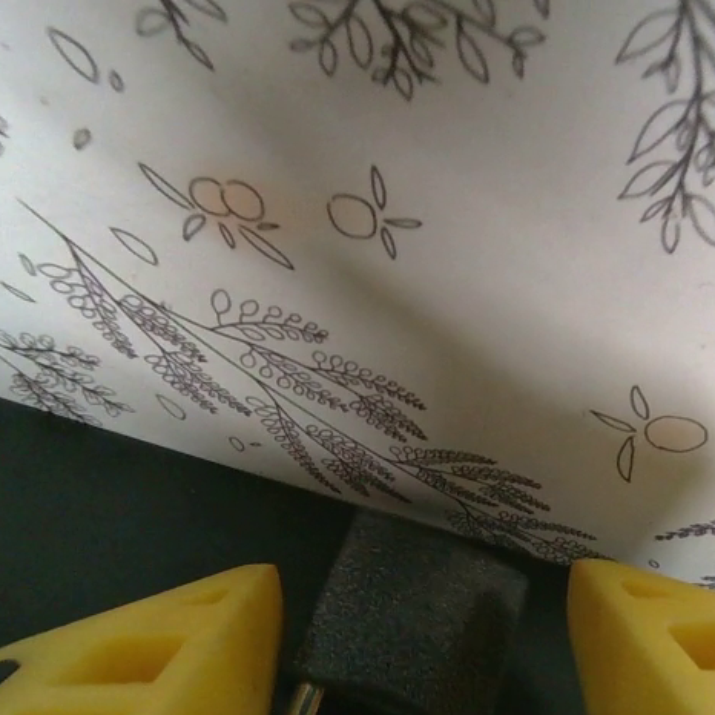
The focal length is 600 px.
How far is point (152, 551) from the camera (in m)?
0.118
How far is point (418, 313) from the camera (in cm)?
7.5
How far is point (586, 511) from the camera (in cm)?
10.2
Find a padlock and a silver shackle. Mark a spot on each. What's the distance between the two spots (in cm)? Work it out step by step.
Padlock: at (410, 622), depth ≈ 10.0 cm
Silver shackle: at (296, 714), depth ≈ 9.5 cm
Offset across the image ≈ 2.3 cm
Depth offset = 10.0 − 9.5 = 0.5 cm
Straight-line distance = √(offset across the image² + depth offset²) = √(2.3² + 0.5²) = 2.4 cm
